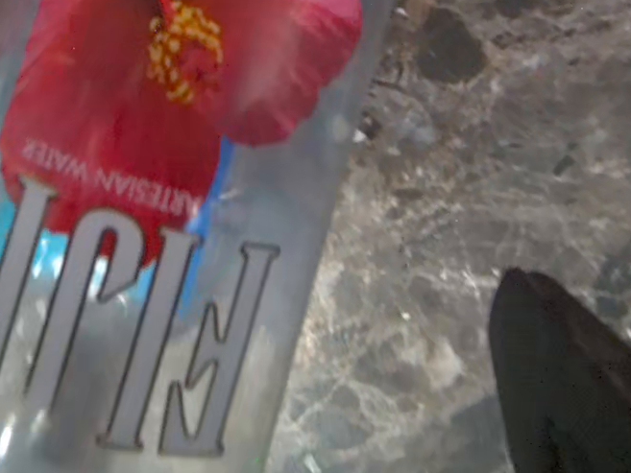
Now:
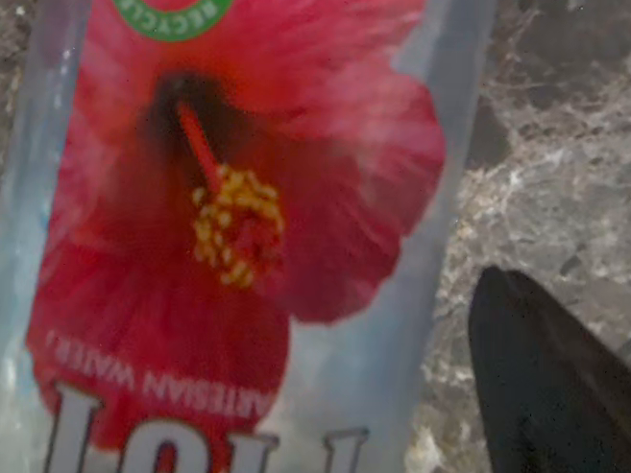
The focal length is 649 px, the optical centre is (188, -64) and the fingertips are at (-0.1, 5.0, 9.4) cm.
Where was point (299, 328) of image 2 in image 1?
[228, 146]
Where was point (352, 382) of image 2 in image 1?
[271, 206]
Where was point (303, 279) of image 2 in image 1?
[235, 105]
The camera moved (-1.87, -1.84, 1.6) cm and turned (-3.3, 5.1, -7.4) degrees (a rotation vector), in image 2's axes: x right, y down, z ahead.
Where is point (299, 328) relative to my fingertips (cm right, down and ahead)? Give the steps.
Match in image 1: (228, 146)
Lens distortion: small
Corrected for the turn = (228, 146) rotated by (3.3, -5.1, 7.4) degrees = (146, 105)
Shift in y = 105 - 328 = -223 px
Pixels from centre = 105 - (-64) = 169 px
Depth = (focal length * move down - pixels from centre * move ahead) / shift = (649 * (-1.84) - 169 * 1.6) / (-223) = (-1194.16 - 270.4) / (-223) = -1464.56 / (-223) = 6.6 cm
Right of the camera ~ 1.1 cm
Down from the camera ~ 3.7 cm
From the fingertips = (right, down, depth) - fingertips = (1.1, 3.7, 6.6) - (-0.1, 5.0, 9.4) = (1.2, -1.3, -2.8) cm
If I closed now, would that point be between the fingertips? no
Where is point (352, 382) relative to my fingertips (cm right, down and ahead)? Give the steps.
Match in image 1: (271, 206)
Lens distortion: small
Corrected for the turn = (271, 206) rotated by (3.3, -5.1, 7.4) degrees = (180, 166)
Shift in y = 166 - 382 = -216 px
Pixels from centre = 166 - (-64) = 230 px
Depth = (focal length * move down - pixels from centre * move ahead) / shift = (649 * (-1.84) - 230 * 1.6) / (-216) = (-1194.16 - 368) / (-216) = -1562.16 / (-216) = 7.2 cm
Right of the camera ~ 1.8 cm
Down from the camera ~ 4.7 cm
From the fingertips = (right, down, depth) - fingertips = (1.8, 4.7, 7.2) - (-0.1, 5.0, 9.4) = (1.9, -0.3, -2.2) cm
If I closed now, would that point be between the fingertips? maybe
